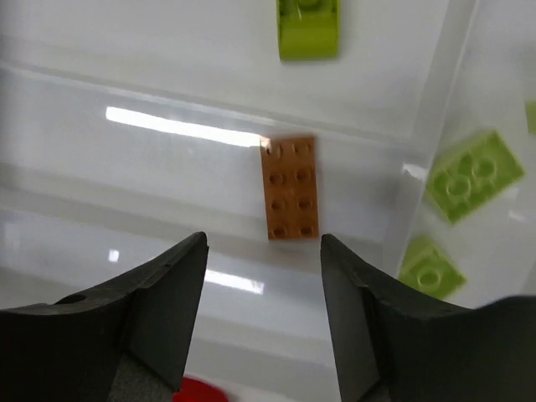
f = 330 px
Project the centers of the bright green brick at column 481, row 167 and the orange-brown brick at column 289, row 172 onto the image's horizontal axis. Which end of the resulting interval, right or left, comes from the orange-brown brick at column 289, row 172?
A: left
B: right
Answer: A
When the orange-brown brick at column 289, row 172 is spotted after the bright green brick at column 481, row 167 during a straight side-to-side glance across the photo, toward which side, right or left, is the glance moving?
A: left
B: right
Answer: A
